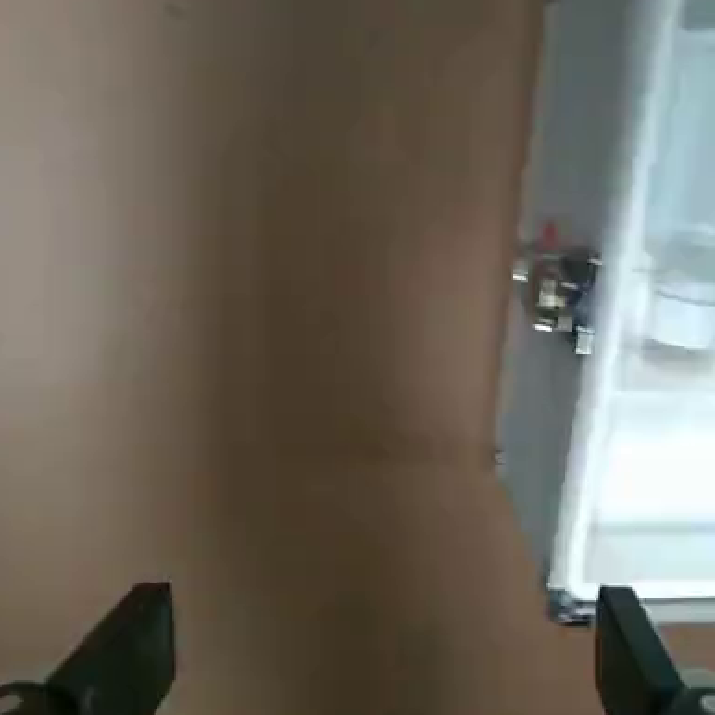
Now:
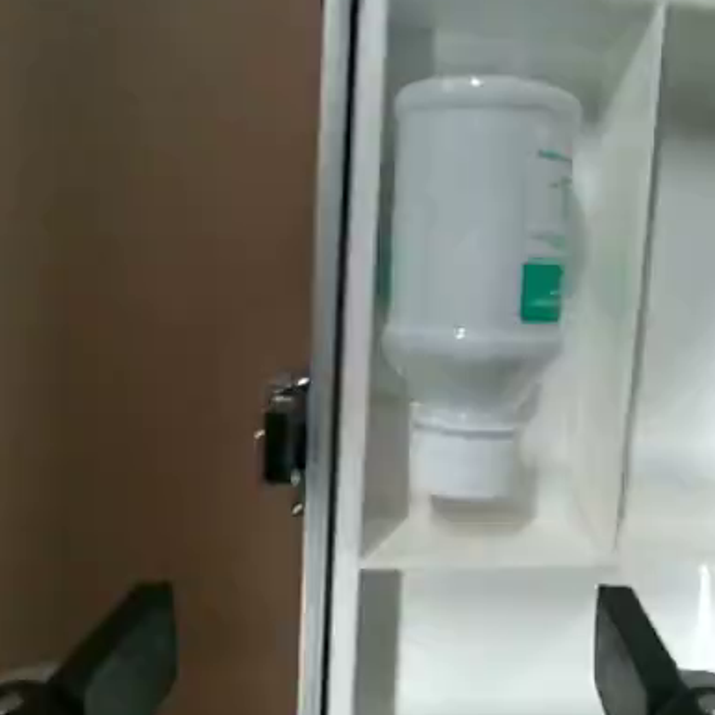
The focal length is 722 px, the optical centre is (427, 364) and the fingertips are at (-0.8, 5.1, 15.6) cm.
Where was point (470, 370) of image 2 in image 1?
[711, 256]
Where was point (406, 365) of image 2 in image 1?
[659, 250]
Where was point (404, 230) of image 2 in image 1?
[673, 145]
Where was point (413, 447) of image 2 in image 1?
[656, 308]
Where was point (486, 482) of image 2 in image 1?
[708, 338]
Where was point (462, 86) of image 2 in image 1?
out of view
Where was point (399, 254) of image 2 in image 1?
[666, 166]
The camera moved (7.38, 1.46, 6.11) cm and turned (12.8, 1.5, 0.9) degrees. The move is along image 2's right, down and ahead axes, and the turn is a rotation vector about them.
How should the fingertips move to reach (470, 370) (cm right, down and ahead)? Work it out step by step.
Match in image 1: (711, 256)
Lens distortion: small
With the camera's turn undone = (711, 256) rotated by (-12.8, -1.5, -0.9) degrees = (687, 414)
Parallax in x = 687 − 470 = 217 px
Pixels from centre = 687 − 427 = 260 px
Depth = (focal length × move right − pixels from centre × move ahead) ÷ parallax = (722 × 7.38 − 260 × 6.11) ÷ 217 = (5328.36 − 1588.6) ÷ 217 = 3739.76 ÷ 217 = 17.2 cm
Right of the camera = (x − centre x) × depth ÷ focal length = (470 − 427) × 17.2 ÷ 722 = 1.0 cm
Down from the camera = (y − centre y) × depth ÷ focal length = (370 − 364) × 17.2 ÷ 722 = 0.1 cm
From the fingertips = (right, down, depth) − fingertips = (1.0, 0.1, 17.2) − (-0.8, 5.1, 15.6) = (1.8, -5.0, 1.6) cm
Between the fingers? no
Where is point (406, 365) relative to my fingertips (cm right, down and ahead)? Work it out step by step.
Match in image 1: (659, 250)
Lens distortion: small
With the camera's turn undone = (659, 250) rotated by (-12.8, -1.5, -0.9) degrees = (635, 409)
Parallax in x = 635 − 406 = 229 px
Pixels from centre = 635 − 427 = 208 px
Depth = (focal length × move right − pixels from centre × move ahead) ÷ parallax = (722 × 7.38 − 208 × 6.11) ÷ 229 = (5328.36 − 1270.88) ÷ 229 = 4057.48 ÷ 229 = 17.7 cm
Right of the camera = (x − centre x) × depth ÷ focal length = (406 − 427) × 17.7 ÷ 722 = -0.5 cm
Down from the camera = (y − centre y) × depth ÷ focal length = (365 − 364) × 17.7 ÷ 722 = 0.0 cm
From the fingertips = (right, down, depth) − fingertips = (-0.5, 0.0, 17.7) − (-0.8, 5.1, 15.6) = (0.3, -5.1, 2.1) cm
Between the fingers? no
